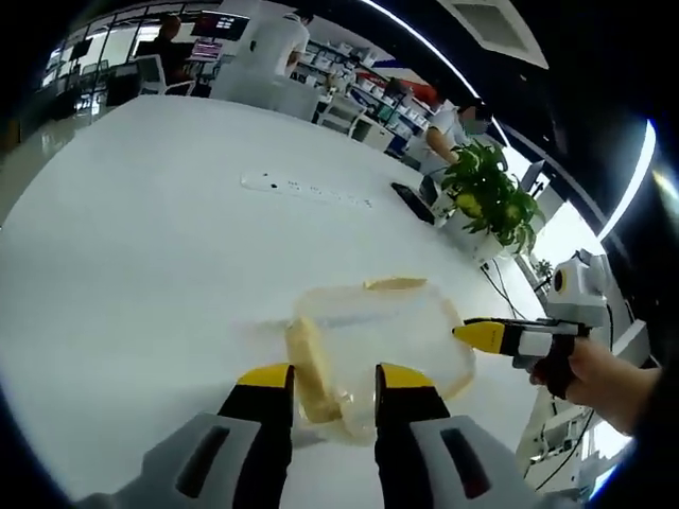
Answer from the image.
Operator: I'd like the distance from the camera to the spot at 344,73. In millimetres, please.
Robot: roughly 2998 millimetres
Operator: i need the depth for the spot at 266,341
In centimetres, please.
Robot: roughly 17.5 centimetres
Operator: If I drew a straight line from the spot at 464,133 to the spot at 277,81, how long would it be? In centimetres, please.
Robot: roughly 131.3 centimetres
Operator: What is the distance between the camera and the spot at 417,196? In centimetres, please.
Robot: roughly 72.7 centimetres
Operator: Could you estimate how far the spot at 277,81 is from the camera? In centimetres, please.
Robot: roughly 64.3 centimetres
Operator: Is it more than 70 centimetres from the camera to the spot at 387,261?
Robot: no
